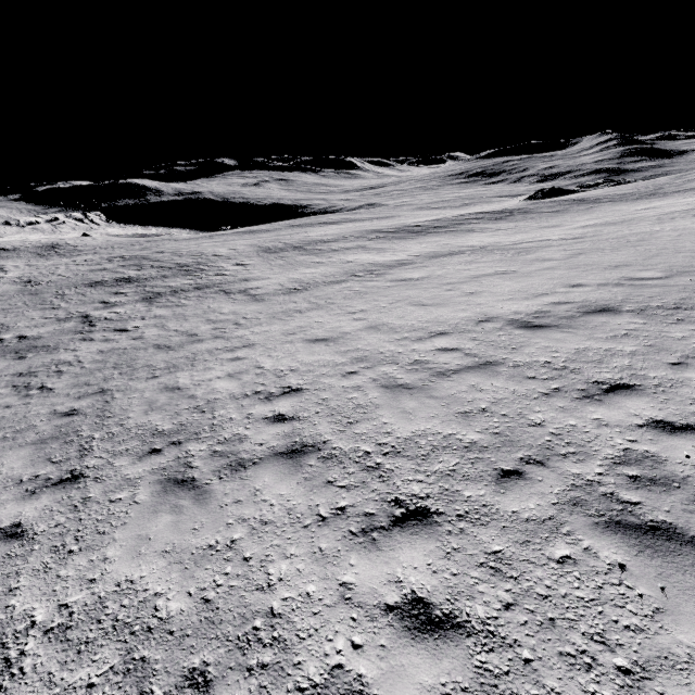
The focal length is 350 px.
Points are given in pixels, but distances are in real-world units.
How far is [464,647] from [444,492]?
5.32 ft

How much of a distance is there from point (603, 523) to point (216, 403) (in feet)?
22.5

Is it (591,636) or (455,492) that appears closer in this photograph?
(591,636)

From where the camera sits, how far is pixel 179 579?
12.5 feet

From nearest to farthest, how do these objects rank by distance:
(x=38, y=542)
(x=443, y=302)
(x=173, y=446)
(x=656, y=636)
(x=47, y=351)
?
(x=656, y=636), (x=38, y=542), (x=173, y=446), (x=443, y=302), (x=47, y=351)

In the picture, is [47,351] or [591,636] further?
[47,351]

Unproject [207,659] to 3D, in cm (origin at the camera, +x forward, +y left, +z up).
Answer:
(302, 121, -271)

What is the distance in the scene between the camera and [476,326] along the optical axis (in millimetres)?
9180

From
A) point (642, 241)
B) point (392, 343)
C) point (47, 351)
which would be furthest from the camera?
point (642, 241)

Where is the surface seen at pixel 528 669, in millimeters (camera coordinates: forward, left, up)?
(2572, -1338, -2383)

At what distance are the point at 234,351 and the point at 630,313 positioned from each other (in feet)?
34.6

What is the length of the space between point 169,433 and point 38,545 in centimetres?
244

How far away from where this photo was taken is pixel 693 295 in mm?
8500

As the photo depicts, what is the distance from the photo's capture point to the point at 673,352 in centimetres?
626

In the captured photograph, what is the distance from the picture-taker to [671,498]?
3635mm

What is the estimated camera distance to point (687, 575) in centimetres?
296

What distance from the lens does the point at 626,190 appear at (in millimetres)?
41500

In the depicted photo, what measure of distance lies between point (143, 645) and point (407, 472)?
3237mm

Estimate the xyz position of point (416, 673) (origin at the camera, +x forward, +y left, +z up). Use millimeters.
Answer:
(2664, -529, -2502)

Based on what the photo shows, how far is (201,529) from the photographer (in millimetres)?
4395

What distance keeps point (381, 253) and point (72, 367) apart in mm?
19997

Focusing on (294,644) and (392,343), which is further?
(392,343)

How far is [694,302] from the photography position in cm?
812
